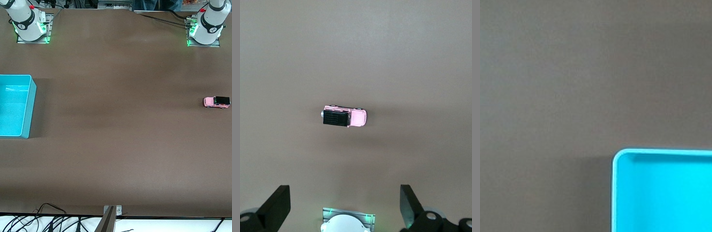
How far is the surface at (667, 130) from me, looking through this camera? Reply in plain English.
That's 50.9 centimetres.
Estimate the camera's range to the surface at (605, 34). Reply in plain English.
Estimated at 52.3 centimetres.
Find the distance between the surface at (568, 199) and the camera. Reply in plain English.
52.7 centimetres.
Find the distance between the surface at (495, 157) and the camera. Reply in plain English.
The depth is 54.3 centimetres.
